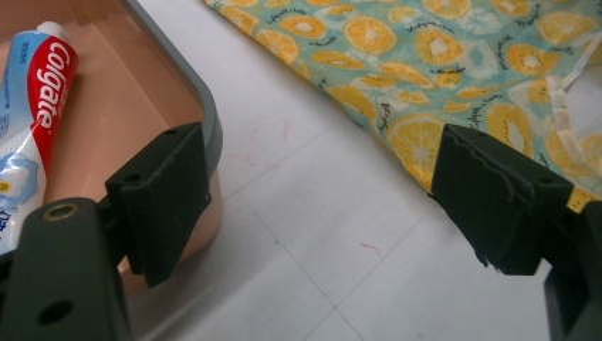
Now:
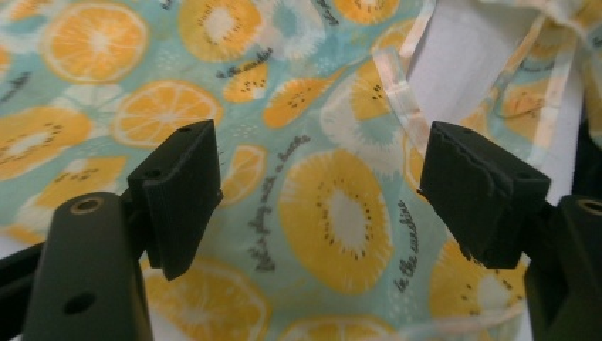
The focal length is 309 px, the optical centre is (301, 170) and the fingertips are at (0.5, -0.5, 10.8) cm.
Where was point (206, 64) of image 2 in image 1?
[426, 63]
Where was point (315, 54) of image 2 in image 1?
[490, 79]
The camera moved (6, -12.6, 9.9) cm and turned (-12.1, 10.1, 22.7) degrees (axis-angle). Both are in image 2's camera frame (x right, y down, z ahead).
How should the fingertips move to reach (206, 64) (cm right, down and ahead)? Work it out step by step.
In image 1: (426, 63)
Lens distortion: small
Corrected for the turn = (426, 63) rotated by (12.1, -10.1, -22.7) degrees = (311, -43)
Shift in y = -43 - 64 = -107 px
Pixels from centre = -43 - 170 = -213 px
Depth = (focal length * move down - pixels from centre * move ahead) / shift = (309 * (-12.6) - (-213) * 9.9) / (-107) = (-3893.4 - (-2108.7)) / (-107) = -1784.7 / (-107) = 16.7 cm
Right of the camera = (x - centre x) * depth / focal length = (206 - 301) * 16.7 / 309 = -5.1 cm
Down from the camera = (y - centre y) * depth / focal length = (64 - 170) * 16.7 / 309 = -5.7 cm
From the fingertips = (right, down, depth) - fingertips = (-5.1, -5.7, 16.7) - (0.5, -0.5, 10.8) = (-5.6, -5.2, 5.9) cm
Would closing now pinch that exact spot? no
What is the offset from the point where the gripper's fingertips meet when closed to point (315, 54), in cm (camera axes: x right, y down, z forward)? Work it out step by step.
In image 1: (490, 79)
Lens distortion: small
Corrected for the turn = (490, 79) rotated by (12.1, -10.1, -22.7) degrees = (377, -46)
Shift in y = -46 - 54 = -100 px
Pixels from centre = -46 - 170 = -216 px
Depth = (focal length * move down - pixels from centre * move ahead) / shift = (309 * (-12.6) - (-216) * 9.9) / (-100) = (-3893.4 - (-2138.4)) / (-100) = -1755 / (-100) = 17.6 cm
Right of the camera = (x - centre x) * depth / focal length = (315 - 301) * 17.6 / 309 = 0.8 cm
Down from the camera = (y - centre y) * depth / focal length = (54 - 170) * 17.6 / 309 = -6.6 cm
From the fingertips = (right, down, depth) - fingertips = (0.8, -6.6, 17.6) - (0.5, -0.5, 10.8) = (0.3, -6.1, 6.8) cm
Would closing now pinch that exact spot? no
